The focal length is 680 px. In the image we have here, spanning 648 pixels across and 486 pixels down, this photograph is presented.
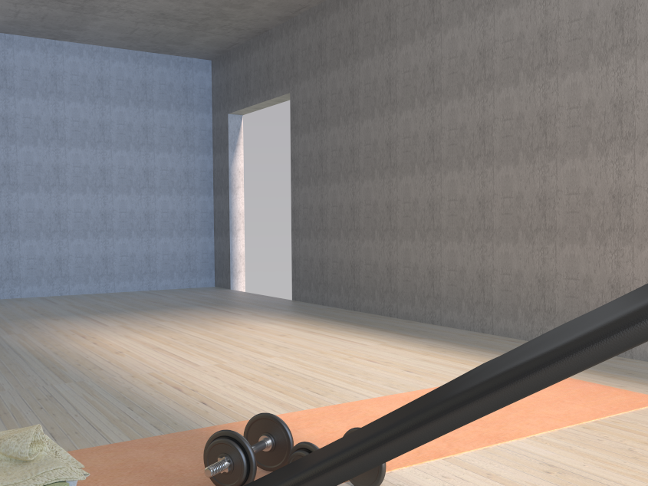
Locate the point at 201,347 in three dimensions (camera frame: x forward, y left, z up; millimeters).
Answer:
(4137, 752, -642)

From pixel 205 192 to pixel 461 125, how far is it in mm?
4256

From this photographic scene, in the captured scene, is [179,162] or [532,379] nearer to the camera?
[532,379]

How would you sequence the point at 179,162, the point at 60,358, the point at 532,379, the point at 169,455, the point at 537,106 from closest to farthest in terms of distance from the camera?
the point at 532,379 < the point at 169,455 < the point at 60,358 < the point at 537,106 < the point at 179,162

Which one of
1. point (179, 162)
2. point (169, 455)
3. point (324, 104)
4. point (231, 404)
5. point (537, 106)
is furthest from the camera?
point (179, 162)

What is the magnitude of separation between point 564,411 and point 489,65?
263cm

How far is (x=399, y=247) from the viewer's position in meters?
5.37

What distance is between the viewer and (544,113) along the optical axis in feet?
13.8

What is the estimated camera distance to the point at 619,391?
118 inches

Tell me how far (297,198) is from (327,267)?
0.83 meters

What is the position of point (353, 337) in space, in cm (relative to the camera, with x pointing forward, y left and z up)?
(448, -19, -63)

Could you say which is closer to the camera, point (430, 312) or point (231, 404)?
point (231, 404)

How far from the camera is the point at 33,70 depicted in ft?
23.6

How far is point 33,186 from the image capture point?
721 centimetres

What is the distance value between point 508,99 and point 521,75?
0.54 feet

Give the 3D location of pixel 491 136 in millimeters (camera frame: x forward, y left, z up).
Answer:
(4556, -1107, 708)

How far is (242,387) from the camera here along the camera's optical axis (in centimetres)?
310

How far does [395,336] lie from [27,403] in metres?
2.43

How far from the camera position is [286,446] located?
1.98 metres

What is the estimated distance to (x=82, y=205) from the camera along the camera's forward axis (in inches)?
295

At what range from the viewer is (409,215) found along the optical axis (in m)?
5.27

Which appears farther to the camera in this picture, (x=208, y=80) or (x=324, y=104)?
(x=208, y=80)

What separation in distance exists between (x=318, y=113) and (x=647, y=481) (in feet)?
15.9
